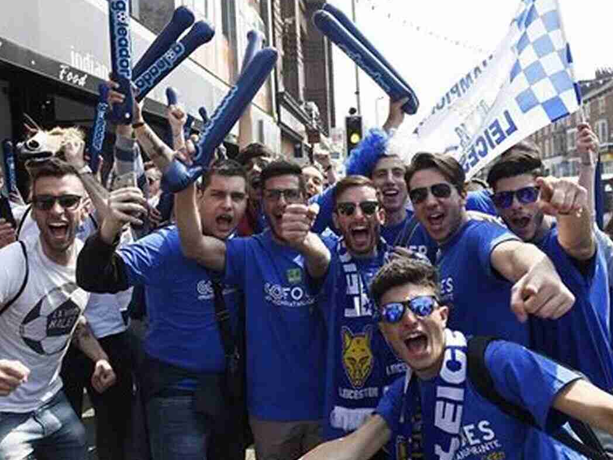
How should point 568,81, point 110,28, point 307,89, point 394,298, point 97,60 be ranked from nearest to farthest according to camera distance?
point 394,298 → point 110,28 → point 568,81 → point 97,60 → point 307,89

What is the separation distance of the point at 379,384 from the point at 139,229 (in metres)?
2.88

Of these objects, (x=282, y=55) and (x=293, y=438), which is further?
(x=282, y=55)

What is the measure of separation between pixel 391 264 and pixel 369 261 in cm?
108

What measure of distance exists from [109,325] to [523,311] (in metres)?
3.65

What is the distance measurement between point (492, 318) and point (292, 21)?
3750 cm

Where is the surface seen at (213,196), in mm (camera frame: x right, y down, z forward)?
(-460, -164, 4272)

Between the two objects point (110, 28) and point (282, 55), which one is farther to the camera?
point (282, 55)

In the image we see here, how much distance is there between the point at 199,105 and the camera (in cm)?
1561

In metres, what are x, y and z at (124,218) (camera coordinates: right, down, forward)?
(-0.74, -0.05, 3.50)

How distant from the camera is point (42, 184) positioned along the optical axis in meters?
3.89

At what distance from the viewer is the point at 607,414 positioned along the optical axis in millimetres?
2405

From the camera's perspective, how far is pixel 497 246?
329 centimetres

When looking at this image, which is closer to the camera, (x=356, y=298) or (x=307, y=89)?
(x=356, y=298)

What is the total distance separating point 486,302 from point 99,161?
2.63 m

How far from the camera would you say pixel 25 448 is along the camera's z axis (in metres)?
3.85

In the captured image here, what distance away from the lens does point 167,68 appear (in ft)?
13.8

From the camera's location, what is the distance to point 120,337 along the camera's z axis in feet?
18.7

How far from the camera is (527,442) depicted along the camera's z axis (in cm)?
274

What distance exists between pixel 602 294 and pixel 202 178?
2.01 m

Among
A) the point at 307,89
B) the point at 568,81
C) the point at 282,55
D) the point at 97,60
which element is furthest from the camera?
the point at 307,89

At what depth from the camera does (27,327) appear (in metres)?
3.90

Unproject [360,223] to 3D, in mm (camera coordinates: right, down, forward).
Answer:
(255, -29, 4042)
